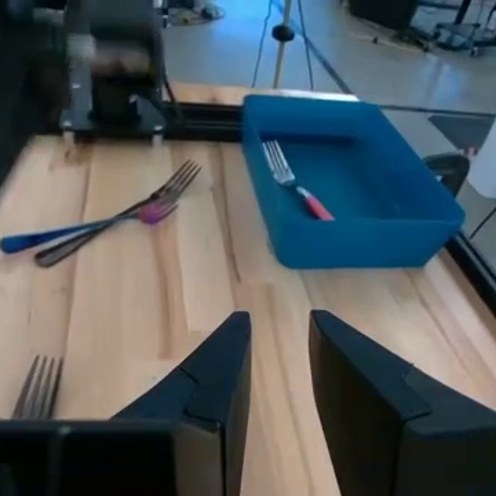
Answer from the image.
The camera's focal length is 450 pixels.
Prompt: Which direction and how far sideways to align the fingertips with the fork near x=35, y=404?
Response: 0.150 m left or so.

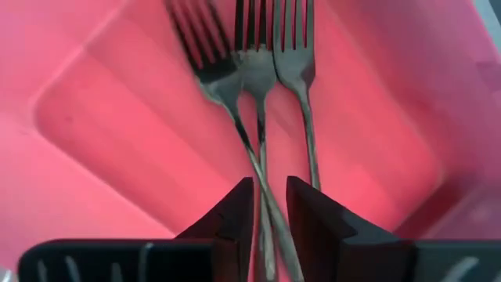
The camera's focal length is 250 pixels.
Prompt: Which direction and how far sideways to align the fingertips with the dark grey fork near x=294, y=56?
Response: 0.016 m right or so.

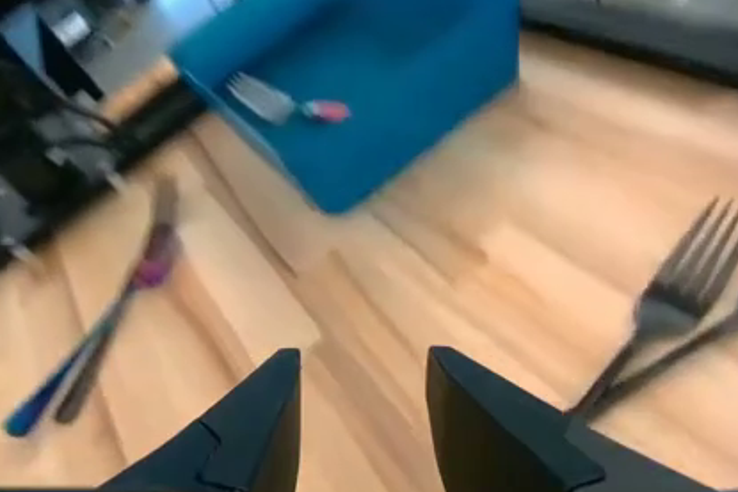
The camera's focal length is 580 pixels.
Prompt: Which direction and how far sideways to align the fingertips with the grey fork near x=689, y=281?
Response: 0.156 m right or so.

